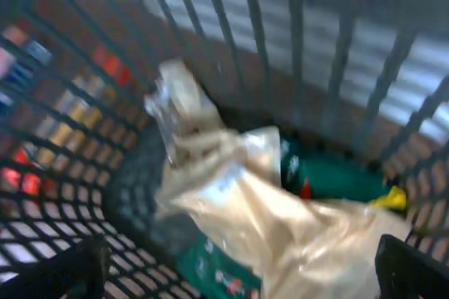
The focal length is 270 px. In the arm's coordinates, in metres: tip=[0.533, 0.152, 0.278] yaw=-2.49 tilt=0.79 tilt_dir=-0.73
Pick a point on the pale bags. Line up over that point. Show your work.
Pale bags: pixel (254, 207)
Where the gripper would land: (275, 246)
Offset right in the picture ≈ -0.017 m
Offset up in the picture ≈ 0.033 m
Picture right, in the arm's axes = (cos(yaw), sin(yaw)) = (cos(-2.49), sin(-2.49)) = (-0.795, -0.606)
Picture up, in the arm's axes = (-sin(yaw), cos(yaw)) = (0.606, -0.795)
Move = offset right * picture right + offset up * picture up = -0.017 * (-0.795, -0.606) + 0.033 * (0.606, -0.795) = (0.034, -0.016) m
Target = tip + move = (0.533, 0.152) + (0.034, -0.016) = (0.567, 0.136) m
Length of the move = sqrt(0.034^2 + (-0.016)^2) = 0.038 m
Lined up to begin with (within 0.02 m)? 0.038 >= 0.02, so no
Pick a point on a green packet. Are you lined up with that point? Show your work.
Green packet: pixel (329, 178)
Where the gripper would land: (275, 246)
Offset right in the picture ≈ 0.055 m
Offset up in the picture ≈ 0.067 m
Picture right, in the arm's axes = (cos(yaw), sin(yaw)) = (cos(-2.49), sin(-2.49)) = (-0.795, -0.606)
Picture up, in the arm's axes = (-sin(yaw), cos(yaw)) = (0.606, -0.795)
Move = offset right * picture right + offset up * picture up = 0.055 * (-0.795, -0.606) + 0.067 * (0.606, -0.795) = (-0.003, -0.087) m
Target = tip + move = (0.533, 0.152) + (-0.003, -0.087) = (0.530, 0.065) m
Length of the move = sqrt((-0.003)^2 + (-0.087)^2) = 0.087 m
Lined up (within 0.02 m)? 0.087 >= 0.02, so no
